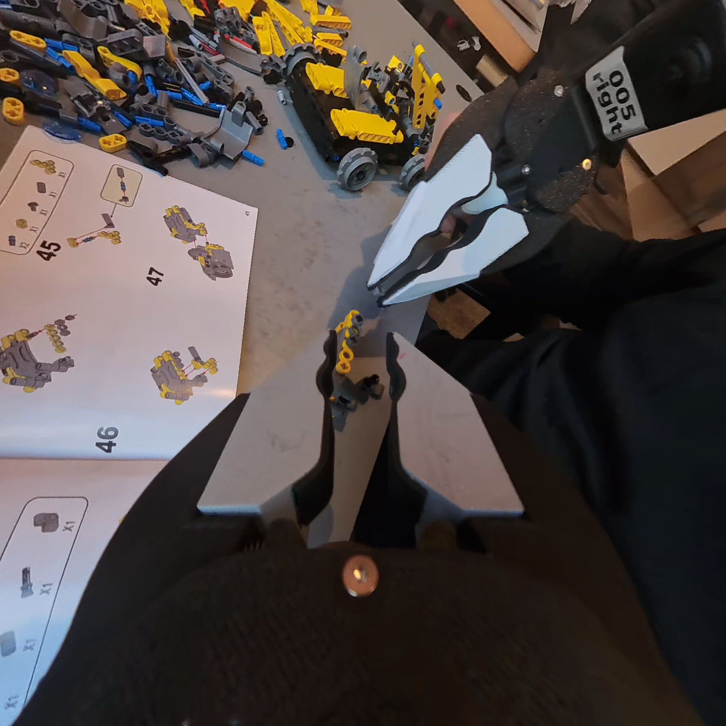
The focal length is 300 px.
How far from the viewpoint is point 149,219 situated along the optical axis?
188 millimetres

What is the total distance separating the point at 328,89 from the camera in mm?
265

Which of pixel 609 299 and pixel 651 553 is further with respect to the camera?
pixel 609 299

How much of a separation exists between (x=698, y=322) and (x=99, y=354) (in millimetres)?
345

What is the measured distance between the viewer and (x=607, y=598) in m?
0.051

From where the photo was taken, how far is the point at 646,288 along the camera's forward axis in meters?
0.292

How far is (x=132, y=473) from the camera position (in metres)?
0.139

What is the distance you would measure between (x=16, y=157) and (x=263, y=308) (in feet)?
0.483

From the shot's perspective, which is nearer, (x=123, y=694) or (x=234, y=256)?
(x=123, y=694)

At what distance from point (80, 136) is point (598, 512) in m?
0.378

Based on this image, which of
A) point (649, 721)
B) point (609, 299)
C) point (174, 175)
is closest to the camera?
point (649, 721)

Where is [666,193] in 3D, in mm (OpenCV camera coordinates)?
(3895, -2179, 3905)

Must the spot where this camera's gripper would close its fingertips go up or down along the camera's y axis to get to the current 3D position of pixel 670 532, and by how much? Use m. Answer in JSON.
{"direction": "down", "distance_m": 0.100}

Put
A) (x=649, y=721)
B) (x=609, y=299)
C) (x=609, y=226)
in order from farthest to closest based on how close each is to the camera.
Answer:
(x=609, y=226), (x=609, y=299), (x=649, y=721)

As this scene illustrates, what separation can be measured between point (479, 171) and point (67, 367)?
0.753 ft

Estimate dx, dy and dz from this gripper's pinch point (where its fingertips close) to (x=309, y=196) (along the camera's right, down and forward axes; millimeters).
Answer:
(-46, -127, 109)

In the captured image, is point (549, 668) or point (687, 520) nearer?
point (549, 668)

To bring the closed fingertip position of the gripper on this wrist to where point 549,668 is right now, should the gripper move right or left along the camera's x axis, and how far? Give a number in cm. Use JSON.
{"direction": "right", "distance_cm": 2.5}

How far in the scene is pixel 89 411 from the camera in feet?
0.446

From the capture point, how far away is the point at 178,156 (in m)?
0.210

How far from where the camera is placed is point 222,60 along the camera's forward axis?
0.854 ft

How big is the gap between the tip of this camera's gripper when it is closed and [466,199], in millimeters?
101

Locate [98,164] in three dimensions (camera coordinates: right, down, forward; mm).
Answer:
(-160, -120, 184)

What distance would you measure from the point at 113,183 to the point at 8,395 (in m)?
0.136

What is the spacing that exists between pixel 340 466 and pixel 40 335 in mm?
163

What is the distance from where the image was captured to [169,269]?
0.183 m

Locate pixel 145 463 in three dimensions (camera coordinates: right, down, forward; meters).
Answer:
(-0.104, 0.048, 0.145)
